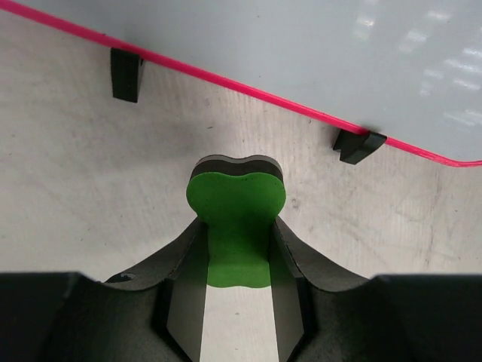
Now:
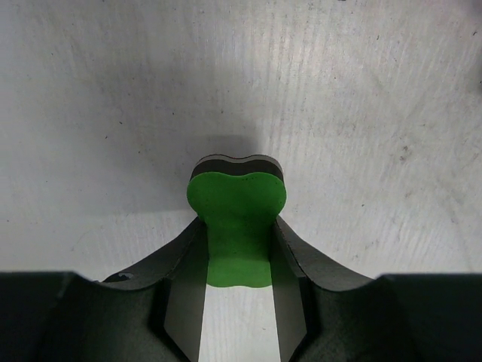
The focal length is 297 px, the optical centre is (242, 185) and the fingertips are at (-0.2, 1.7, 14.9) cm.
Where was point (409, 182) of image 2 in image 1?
[308, 221]
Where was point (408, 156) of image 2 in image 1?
[299, 204]
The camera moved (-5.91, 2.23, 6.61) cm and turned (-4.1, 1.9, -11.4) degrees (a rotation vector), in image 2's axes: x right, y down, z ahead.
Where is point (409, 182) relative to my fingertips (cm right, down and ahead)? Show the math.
In image 1: (308, 221)
Lens distortion: small
Without the rotation = (308, 221) rotated by (4.1, -1.9, 11.4) degrees = (291, 211)
Disparity in x = 291 - 409 = -118 px
Pixels from centre = 291 - 242 = 49 px
Depth = (focal length · move right - pixels from centre · move ahead) / disparity = (297 · (-5.91) - 49 · 6.61) / (-118) = (-1755.27 - 323.89) / (-118) = -2079.16 / (-118) = 17.6 cm
Right of the camera = (x - centre x) · depth / focal length = (409 - 242) · 17.6 / 297 = 9.9 cm
Down from the camera = (y - centre y) · depth / focal length = (182 - 185) · 17.6 / 297 = -0.2 cm
From the fingertips = (right, down, depth) - fingertips = (9.9, -0.2, 17.6) - (-0.2, 1.7, 14.9) = (10.1, -1.9, 2.7) cm
Between the fingers? no
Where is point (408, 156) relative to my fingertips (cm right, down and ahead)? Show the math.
In image 1: (299, 204)
Lens distortion: small
Without the rotation = (299, 204) rotated by (4.1, -1.9, 11.4) degrees = (286, 193)
Disparity in x = 286 - 408 = -122 px
Pixels from centre = 286 - 242 = 44 px
Depth = (focal length · move right - pixels from centre · move ahead) / disparity = (297 · (-5.91) - 44 · 6.61) / (-122) = (-1755.27 - 290.84) / (-122) = -2046.11 / (-122) = 16.8 cm
Right of the camera = (x - centre x) · depth / focal length = (408 - 242) · 16.8 / 297 = 9.4 cm
Down from the camera = (y - centre y) · depth / focal length = (156 - 185) · 16.8 / 297 = -1.6 cm
From the fingertips = (right, down, depth) - fingertips = (9.4, -1.6, 16.8) - (-0.2, 1.7, 14.9) = (9.6, -3.3, 1.9) cm
Between the fingers? no
